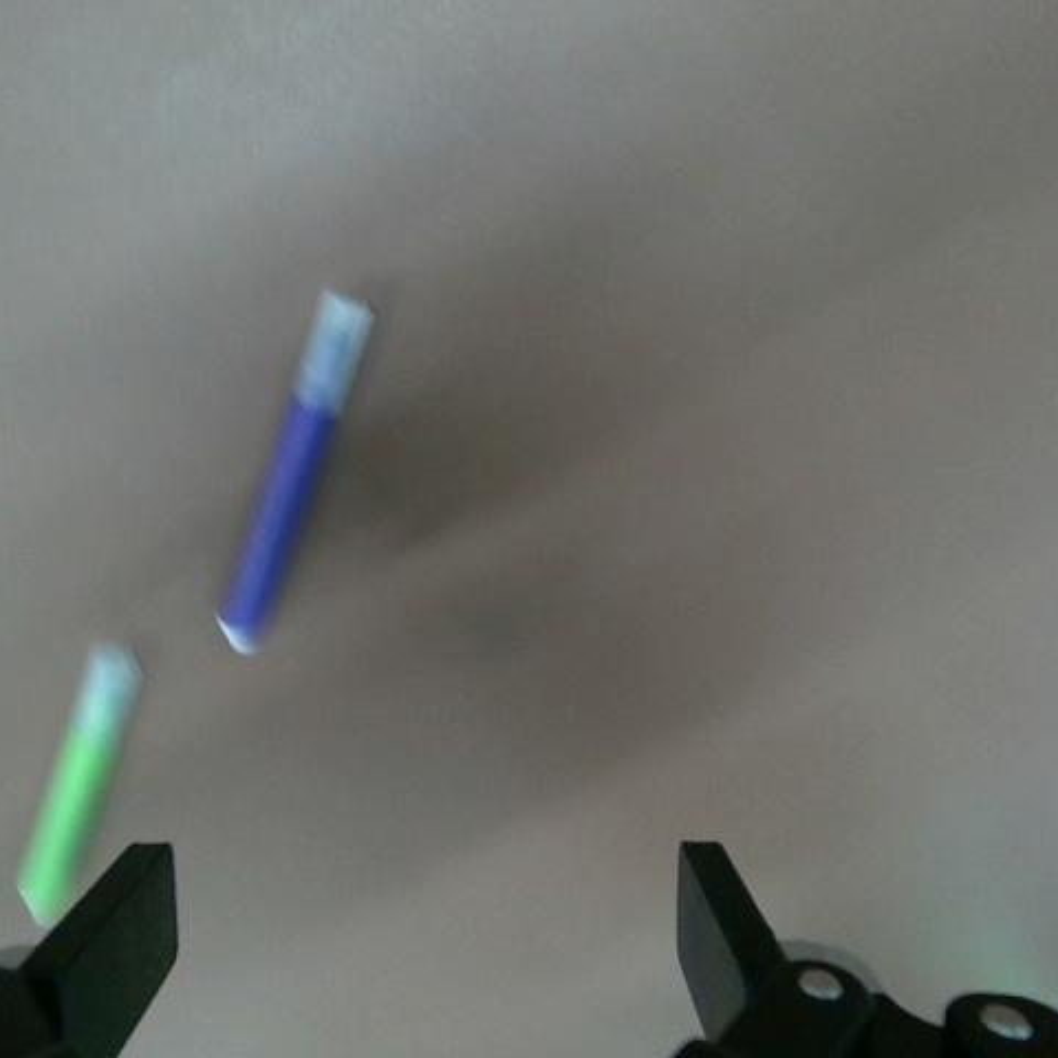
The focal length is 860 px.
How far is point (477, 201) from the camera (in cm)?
26.7
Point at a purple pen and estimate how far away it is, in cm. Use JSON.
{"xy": [340, 325], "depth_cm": 27.8}
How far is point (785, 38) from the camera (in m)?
0.255
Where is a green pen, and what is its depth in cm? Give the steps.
Position in the image: (91, 748)
Endpoints: (51, 775), (106, 793)
Apparent size = √((106 - 51)² + (793 - 775)²) = 58 px
True size ≈ 2.3 cm
Distance = focal length × true size / apparent size = 860 × 2.3 / 58 = 34.1 cm
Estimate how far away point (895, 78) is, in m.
0.263
